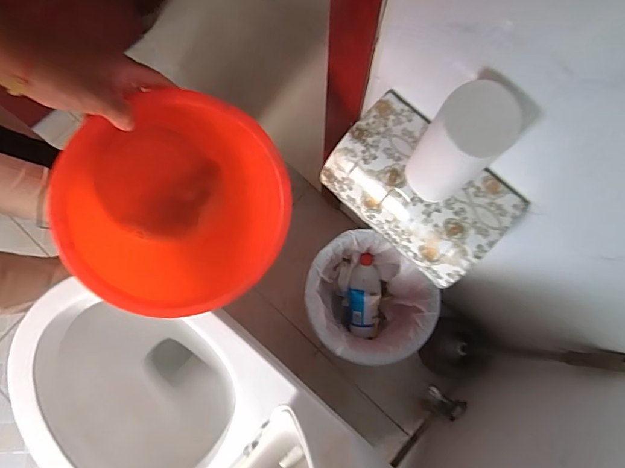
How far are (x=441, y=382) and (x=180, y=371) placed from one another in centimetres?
61.5

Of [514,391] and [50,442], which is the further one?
[514,391]

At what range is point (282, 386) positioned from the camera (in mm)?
651

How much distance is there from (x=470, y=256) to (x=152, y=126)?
1.625 ft

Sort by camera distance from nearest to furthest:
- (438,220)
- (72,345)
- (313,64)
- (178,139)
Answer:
(438,220) < (178,139) < (72,345) < (313,64)

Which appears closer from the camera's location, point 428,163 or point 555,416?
point 428,163

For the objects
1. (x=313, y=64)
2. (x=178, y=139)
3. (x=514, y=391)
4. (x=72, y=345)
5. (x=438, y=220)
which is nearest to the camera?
(x=438, y=220)

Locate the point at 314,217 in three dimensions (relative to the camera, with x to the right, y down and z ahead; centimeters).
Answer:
(0.6, -4.4, 111.3)

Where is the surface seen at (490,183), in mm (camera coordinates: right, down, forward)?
(197, -57, 464)

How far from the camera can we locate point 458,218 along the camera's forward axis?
0.456 m

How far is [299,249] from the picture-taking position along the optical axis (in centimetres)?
109.9

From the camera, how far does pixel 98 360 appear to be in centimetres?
85.2

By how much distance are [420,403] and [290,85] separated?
90.7cm

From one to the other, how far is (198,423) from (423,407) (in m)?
0.539

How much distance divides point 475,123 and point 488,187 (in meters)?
0.149

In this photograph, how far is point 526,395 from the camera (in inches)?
36.95

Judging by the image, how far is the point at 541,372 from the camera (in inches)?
37.17

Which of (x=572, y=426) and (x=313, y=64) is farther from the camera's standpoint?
(x=313, y=64)

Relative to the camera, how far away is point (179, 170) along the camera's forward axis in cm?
65.7

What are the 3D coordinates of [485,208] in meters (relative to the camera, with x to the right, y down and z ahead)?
(0.189, -0.027, 0.458)

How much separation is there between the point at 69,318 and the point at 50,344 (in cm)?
4.9

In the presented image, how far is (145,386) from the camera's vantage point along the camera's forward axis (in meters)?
0.845

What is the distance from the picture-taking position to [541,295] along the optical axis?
2.099ft
